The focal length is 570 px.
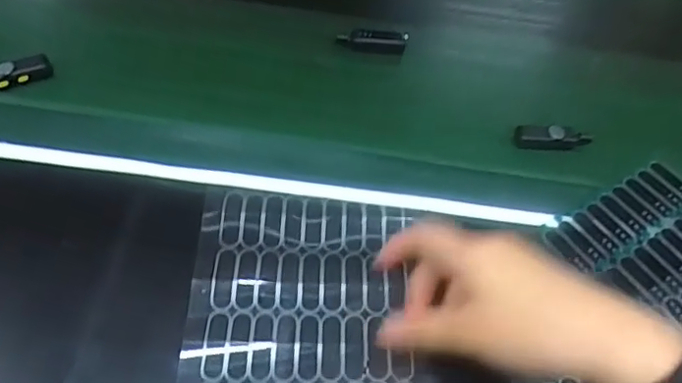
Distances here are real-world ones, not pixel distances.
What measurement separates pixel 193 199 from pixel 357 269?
0.116 m

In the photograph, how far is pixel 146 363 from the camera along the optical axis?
0.315 metres

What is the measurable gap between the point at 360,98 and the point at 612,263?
964 mm

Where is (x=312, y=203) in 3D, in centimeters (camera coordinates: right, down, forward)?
(-1.9, 0.8, 37.4)

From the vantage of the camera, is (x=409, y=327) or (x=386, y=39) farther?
(x=386, y=39)

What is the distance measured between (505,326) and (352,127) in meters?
1.071

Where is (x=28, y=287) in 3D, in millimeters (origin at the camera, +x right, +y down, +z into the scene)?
(-183, 56, 334)

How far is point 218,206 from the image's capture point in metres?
0.370

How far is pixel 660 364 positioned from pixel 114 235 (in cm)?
29.8

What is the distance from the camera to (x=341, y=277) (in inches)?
13.83

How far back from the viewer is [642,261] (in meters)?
0.372

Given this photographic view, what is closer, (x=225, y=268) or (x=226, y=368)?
(x=226, y=368)

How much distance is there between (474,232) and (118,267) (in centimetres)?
21.0

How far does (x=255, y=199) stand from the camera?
0.375 m

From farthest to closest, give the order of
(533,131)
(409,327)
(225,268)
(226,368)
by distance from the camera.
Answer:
(533,131)
(225,268)
(226,368)
(409,327)

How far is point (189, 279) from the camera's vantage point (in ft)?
1.128

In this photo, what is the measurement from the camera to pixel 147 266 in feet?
1.131

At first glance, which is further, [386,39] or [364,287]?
[386,39]

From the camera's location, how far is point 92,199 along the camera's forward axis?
14.20 inches

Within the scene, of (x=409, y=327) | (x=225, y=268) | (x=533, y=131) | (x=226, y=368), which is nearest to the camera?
(x=409, y=327)

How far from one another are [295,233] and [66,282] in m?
0.138

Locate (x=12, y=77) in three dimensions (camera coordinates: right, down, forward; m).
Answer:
(-0.243, -0.085, 0.421)

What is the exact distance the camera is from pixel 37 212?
35.3cm
